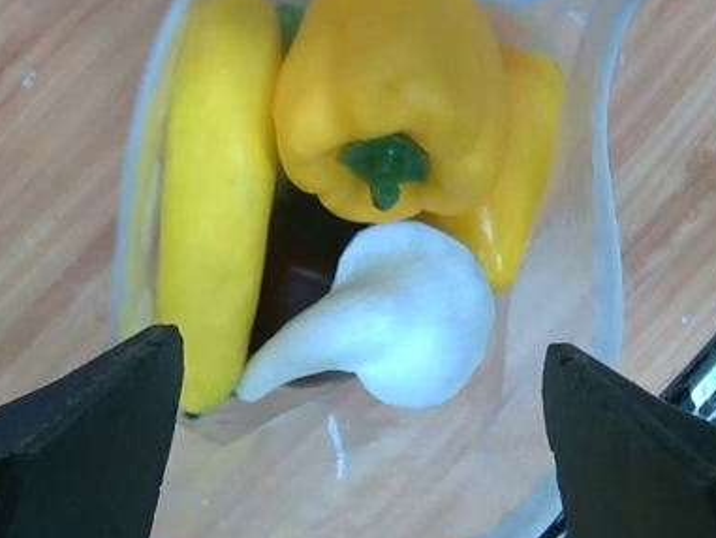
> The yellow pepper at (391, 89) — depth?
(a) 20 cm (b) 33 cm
a
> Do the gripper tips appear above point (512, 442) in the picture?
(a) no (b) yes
b
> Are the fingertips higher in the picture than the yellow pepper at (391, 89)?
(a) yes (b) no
b
